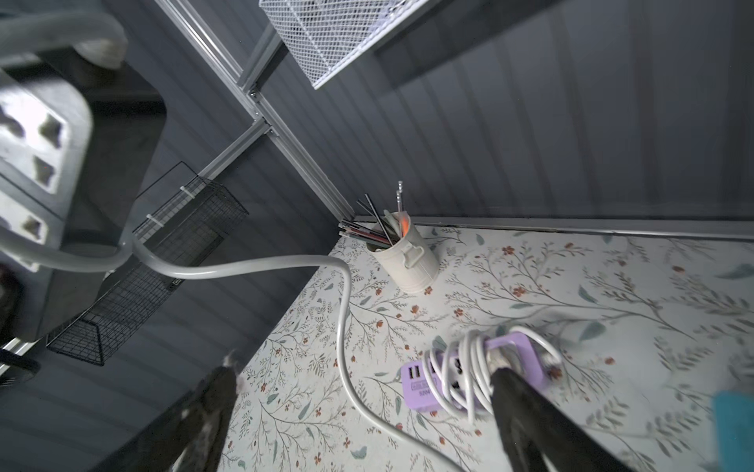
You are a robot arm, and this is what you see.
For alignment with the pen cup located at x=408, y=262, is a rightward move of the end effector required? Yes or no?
Yes.
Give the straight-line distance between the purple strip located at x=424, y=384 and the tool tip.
The purple strip located at x=424, y=384 sits 266 millimeters from the gripper's fingertips.
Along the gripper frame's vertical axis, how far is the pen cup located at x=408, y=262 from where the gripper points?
For the arm to point straight at the pen cup located at x=408, y=262, its up/down shift in the gripper's frame is 152 millimeters down.
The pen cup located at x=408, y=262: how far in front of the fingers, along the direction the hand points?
The gripper's remaining advance to be level with the pen cup located at x=408, y=262 is 313 millimeters.
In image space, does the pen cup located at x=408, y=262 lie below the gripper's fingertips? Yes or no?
No.
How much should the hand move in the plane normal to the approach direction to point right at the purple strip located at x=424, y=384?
In the end effector's frame, pointing the fingers straight at the purple strip located at x=424, y=384 calls for a shift of 70 millimeters right and 210 millimeters down.
